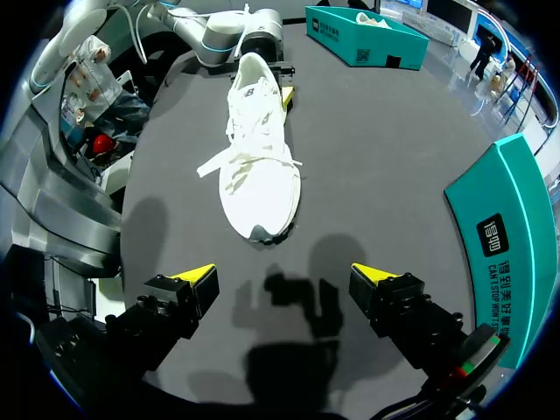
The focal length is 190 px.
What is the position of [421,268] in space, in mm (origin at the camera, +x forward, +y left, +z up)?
(195, -196, -93)

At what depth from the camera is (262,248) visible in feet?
0.776

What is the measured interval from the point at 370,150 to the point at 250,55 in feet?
0.834

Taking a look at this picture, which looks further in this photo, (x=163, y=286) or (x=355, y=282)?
(x=355, y=282)

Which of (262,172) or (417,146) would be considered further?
(417,146)

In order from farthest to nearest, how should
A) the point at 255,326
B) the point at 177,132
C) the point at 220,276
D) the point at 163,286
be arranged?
the point at 177,132, the point at 220,276, the point at 255,326, the point at 163,286

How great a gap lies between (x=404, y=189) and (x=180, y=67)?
0.888m

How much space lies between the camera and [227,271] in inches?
9.02

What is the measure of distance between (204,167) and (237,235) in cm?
13.5

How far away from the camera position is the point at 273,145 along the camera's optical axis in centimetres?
22.5

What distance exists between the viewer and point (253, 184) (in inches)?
8.40

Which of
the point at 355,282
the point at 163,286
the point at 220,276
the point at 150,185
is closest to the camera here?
the point at 163,286

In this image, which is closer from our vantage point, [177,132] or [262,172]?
[262,172]

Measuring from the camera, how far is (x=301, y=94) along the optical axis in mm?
349

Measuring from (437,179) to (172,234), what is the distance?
1.500 ft

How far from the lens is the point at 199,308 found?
0.081m

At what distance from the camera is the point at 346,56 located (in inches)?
14.79

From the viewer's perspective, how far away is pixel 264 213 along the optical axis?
204 mm

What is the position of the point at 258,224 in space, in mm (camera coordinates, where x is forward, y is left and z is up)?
(201, 26, -24)

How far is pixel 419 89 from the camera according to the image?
0.339 meters

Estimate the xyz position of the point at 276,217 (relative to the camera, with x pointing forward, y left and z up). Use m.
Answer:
(0.201, 0.006, -0.017)

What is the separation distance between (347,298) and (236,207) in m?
0.177

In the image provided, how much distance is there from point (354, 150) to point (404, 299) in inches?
10.12
